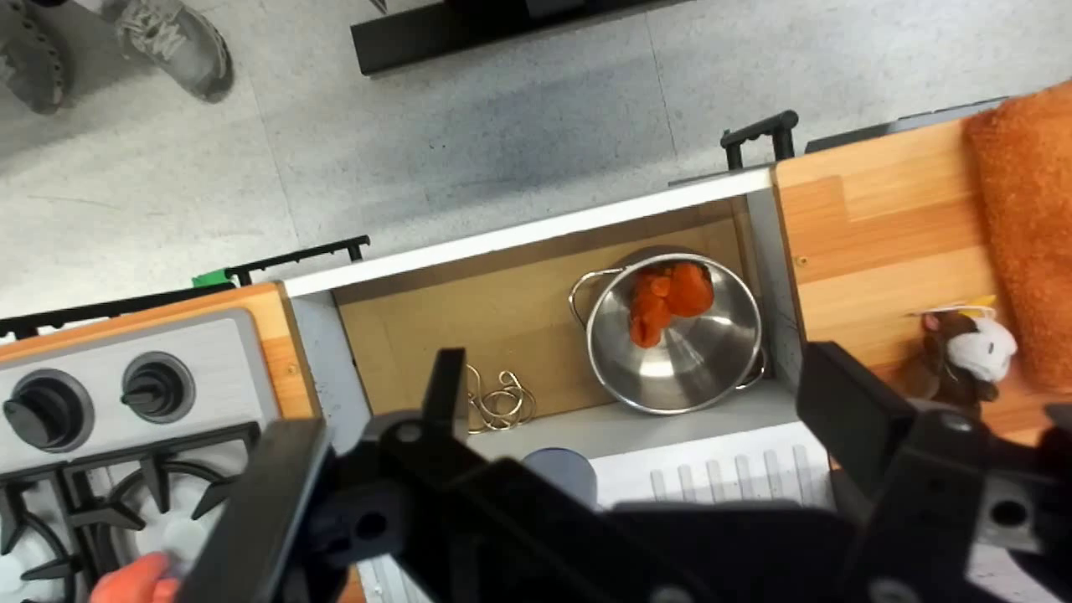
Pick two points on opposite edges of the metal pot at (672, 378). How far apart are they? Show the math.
Physical size: about 12.4 cm
Edge pixels: (588, 359), (754, 300)
Size in pixels = sqrt((754 - 588)^2 + (359 - 300)^2) = 176 px
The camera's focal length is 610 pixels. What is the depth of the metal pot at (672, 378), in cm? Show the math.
Depth = focal length * physical size / size in pixels = 610 * 12.4 / 176 = 43.0 cm
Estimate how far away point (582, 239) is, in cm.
46.9
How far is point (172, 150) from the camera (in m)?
0.970
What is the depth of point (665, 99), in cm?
90.2
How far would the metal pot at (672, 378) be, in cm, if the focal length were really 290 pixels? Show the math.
Depth = focal length * physical size / size in pixels = 290 * 12.4 / 176 = 20.4 cm
